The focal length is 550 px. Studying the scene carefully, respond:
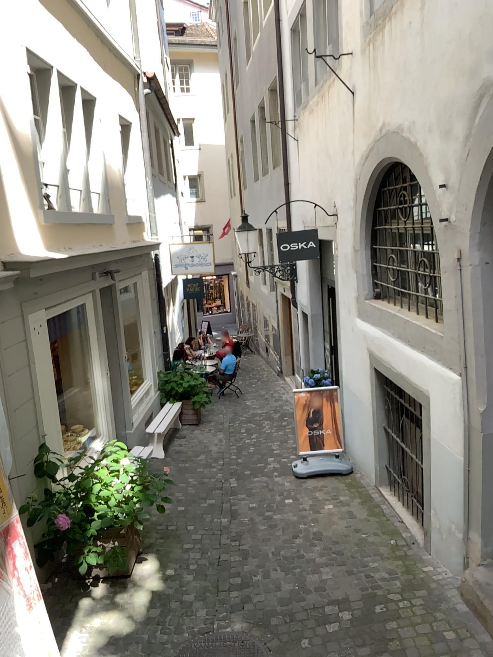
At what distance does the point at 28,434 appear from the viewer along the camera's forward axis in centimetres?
482

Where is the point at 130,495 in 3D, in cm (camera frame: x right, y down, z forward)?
(-104, 151, 492)

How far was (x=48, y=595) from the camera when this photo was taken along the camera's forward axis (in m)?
4.63

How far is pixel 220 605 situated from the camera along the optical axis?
450cm

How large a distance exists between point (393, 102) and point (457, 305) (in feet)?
6.14

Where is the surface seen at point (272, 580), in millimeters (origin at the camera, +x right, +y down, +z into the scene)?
(213, 2189, 4750)

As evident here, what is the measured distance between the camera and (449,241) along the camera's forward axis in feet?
13.1

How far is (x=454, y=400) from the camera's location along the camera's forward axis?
426cm

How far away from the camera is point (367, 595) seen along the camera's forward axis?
438cm

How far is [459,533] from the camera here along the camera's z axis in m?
4.38

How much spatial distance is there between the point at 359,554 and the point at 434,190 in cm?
323

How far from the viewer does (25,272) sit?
15.8 feet

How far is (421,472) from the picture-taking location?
192 inches

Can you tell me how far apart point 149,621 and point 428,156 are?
13.7ft

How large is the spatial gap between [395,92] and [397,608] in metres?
4.12

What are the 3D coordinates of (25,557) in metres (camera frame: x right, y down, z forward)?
(-1.09, 1.13, 2.70)
